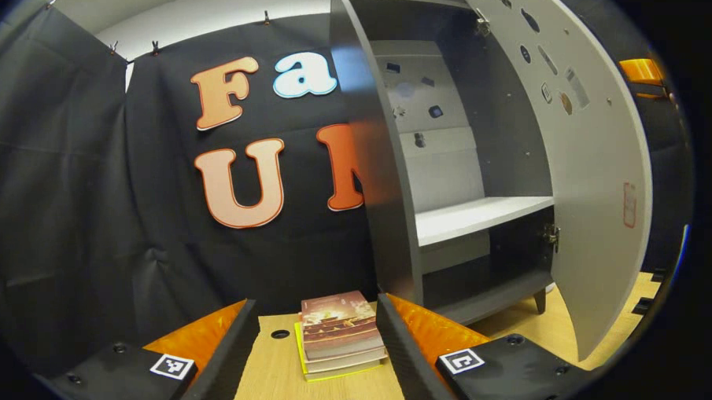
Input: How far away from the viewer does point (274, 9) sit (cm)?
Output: 86.4cm
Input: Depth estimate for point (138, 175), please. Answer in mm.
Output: 604mm
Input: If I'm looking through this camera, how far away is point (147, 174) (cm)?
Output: 62.7cm
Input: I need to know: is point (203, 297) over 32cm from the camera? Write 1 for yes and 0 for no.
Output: 1
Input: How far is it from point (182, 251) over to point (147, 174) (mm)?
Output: 327mm
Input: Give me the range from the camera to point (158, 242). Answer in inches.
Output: 24.9in
